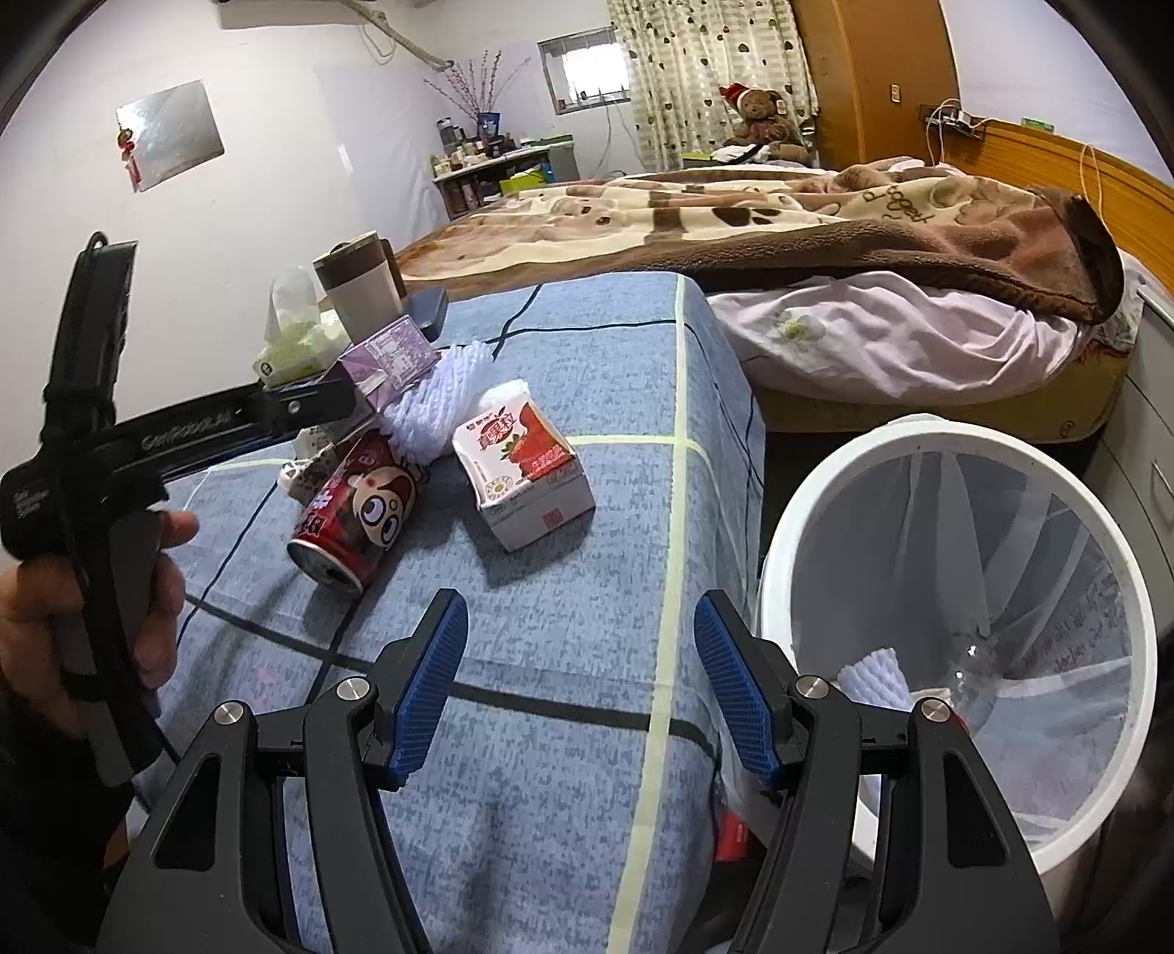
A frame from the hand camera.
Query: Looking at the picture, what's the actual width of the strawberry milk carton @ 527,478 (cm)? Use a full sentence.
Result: The strawberry milk carton @ 527,478 measures 4.9 cm across.
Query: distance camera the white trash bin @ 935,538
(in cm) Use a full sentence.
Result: The white trash bin @ 935,538 has a depth from the camera of 22.5 cm.
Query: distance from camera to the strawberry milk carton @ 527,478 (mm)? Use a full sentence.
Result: From the viewpoint of this photo, the strawberry milk carton @ 527,478 is 205 mm away.
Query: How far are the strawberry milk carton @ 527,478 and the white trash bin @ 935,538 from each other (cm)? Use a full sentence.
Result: The strawberry milk carton @ 527,478 and the white trash bin @ 935,538 are 26.1 cm apart.
